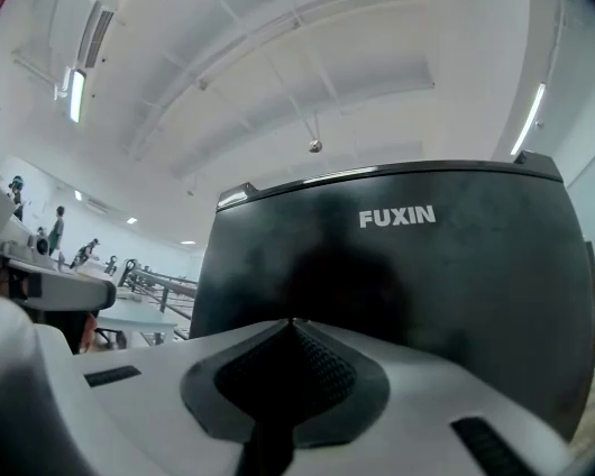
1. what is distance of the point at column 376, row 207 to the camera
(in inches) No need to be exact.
The depth is 5 in.
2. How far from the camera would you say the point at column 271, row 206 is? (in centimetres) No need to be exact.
Roughly 16 cm from the viewpoint.
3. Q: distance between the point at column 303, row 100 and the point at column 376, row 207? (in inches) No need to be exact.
My estimate is 114 in.
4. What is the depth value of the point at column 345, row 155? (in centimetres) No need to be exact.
It's about 320 cm away.
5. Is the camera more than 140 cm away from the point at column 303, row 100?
yes
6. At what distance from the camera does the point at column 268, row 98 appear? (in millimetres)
The camera is 2121 mm from the point at column 268, row 98.
